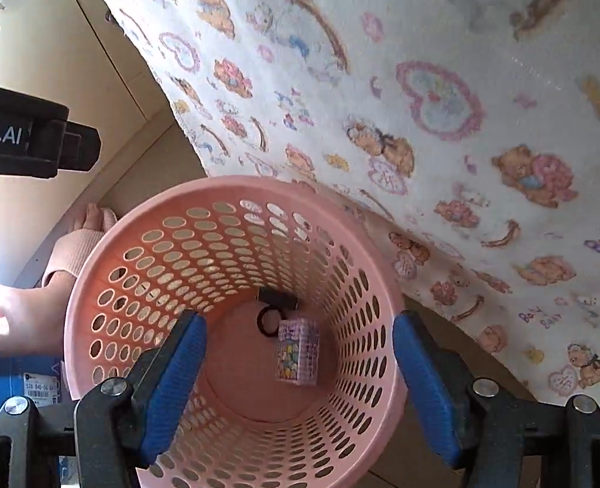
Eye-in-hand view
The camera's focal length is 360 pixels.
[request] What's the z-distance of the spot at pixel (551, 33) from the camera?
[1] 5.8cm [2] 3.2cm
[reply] [1]
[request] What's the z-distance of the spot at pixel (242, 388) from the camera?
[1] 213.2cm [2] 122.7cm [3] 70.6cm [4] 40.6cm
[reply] [4]
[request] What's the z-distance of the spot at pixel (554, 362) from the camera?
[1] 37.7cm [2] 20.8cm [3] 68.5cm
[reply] [2]
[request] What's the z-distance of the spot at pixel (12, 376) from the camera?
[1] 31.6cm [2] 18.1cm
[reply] [1]
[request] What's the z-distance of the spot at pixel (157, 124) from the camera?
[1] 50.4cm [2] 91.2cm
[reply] [1]
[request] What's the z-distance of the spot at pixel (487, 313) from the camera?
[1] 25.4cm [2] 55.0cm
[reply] [1]
